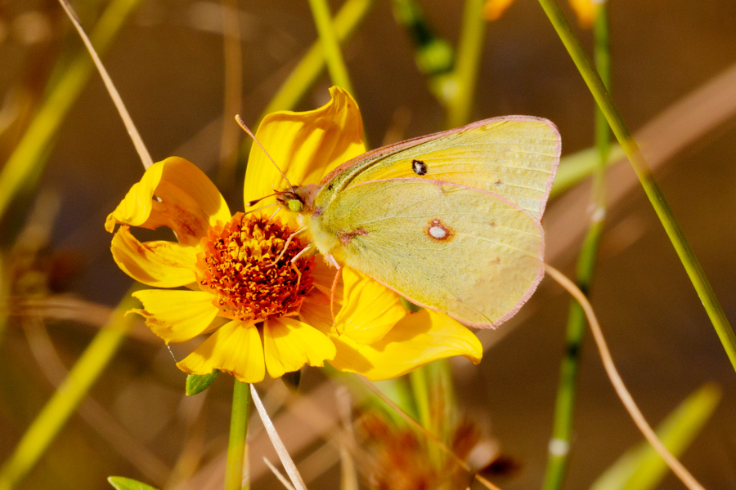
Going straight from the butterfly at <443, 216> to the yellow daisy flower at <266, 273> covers 20 millimetres.
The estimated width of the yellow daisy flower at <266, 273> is 40 millimetres.
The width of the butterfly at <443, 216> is 26 millimetres.
